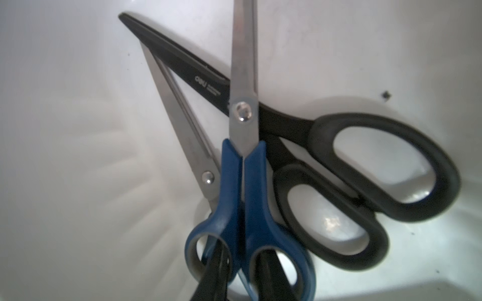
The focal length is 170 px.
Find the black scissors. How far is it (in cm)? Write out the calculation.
Pixel: (313, 134)
Endpoints: (346, 269), (362, 113)
Span in the image = sqrt((362 - 346)^2 + (269 - 113)^2) = 157 px
Real span ≈ 7.3 cm
Distance from the camera = focal length * real span / span in the image = 170 * 7.3 / 157 = 7.9 cm
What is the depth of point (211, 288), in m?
0.061
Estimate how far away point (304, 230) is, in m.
0.094
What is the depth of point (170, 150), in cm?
9.8
